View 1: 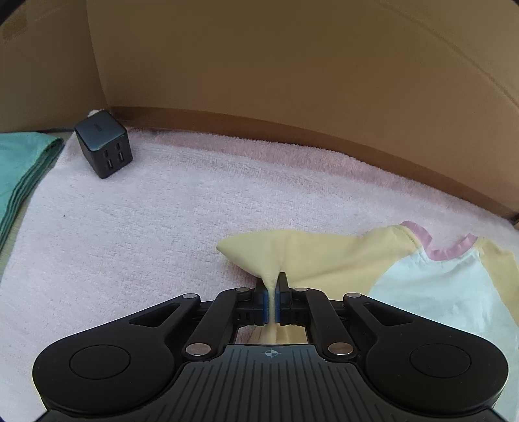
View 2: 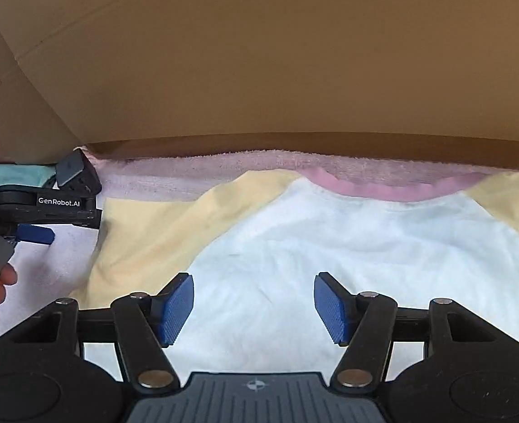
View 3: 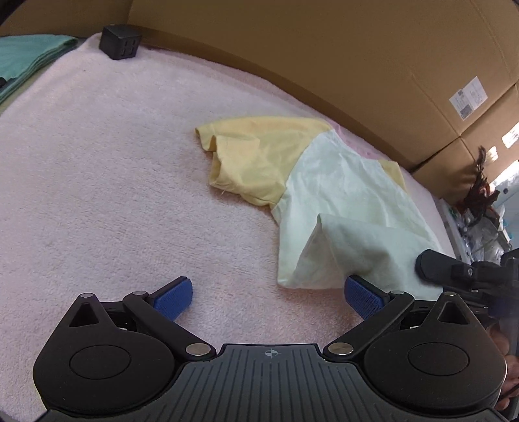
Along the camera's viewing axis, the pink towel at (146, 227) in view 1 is 17 centimeters out.
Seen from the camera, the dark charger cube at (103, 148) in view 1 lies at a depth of 17 centimeters.
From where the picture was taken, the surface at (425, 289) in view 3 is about 12 centimeters away.
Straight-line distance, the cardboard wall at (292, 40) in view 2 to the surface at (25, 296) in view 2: 32 centimeters.
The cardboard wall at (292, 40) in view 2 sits 17 centimeters from the camera.
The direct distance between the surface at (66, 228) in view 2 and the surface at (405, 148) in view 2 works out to 32 centimeters.
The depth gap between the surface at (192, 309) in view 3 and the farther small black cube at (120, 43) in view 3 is 7 centimeters.
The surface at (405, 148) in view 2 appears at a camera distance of 20 centimeters.
